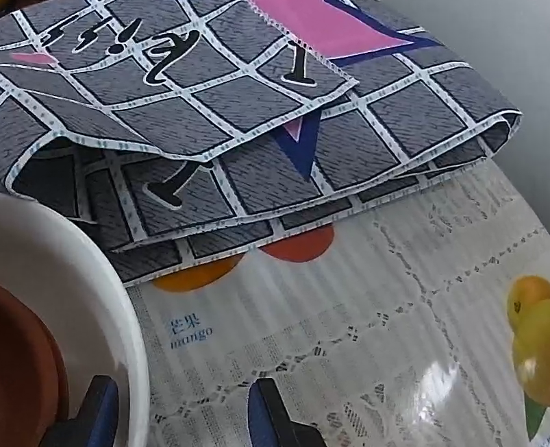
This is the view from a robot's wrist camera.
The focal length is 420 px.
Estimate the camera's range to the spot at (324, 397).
0.143 m
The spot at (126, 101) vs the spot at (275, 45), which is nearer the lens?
The spot at (126, 101)
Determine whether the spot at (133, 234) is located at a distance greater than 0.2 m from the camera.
No
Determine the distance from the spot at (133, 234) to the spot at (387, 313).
0.104 m
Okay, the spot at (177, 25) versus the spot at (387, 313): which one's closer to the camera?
The spot at (387, 313)
